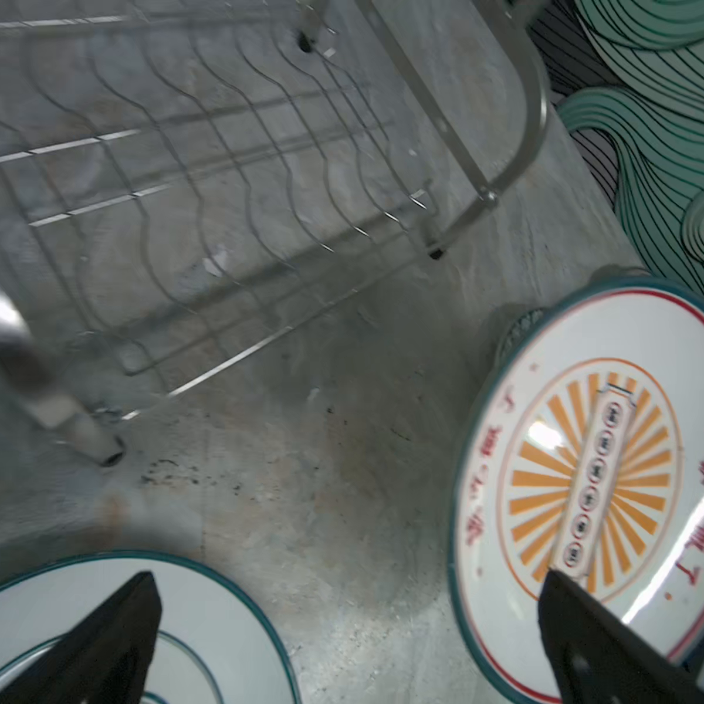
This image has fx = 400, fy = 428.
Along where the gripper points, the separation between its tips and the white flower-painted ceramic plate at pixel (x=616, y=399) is 0.110 m.
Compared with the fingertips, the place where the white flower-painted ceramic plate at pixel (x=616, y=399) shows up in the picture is higher.
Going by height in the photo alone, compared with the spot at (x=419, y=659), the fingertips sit higher.
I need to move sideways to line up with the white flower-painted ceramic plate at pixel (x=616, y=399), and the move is 0.140 m right.
